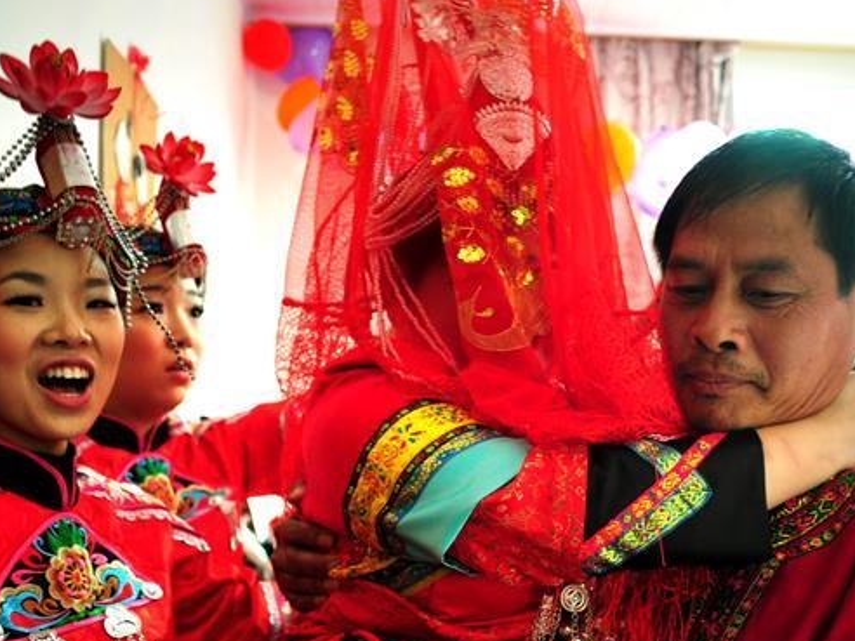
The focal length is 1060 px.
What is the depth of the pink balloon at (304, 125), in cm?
502.0
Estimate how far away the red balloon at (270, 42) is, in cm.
522.3
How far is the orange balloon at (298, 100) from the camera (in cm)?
502.7
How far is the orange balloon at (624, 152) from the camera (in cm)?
473.0
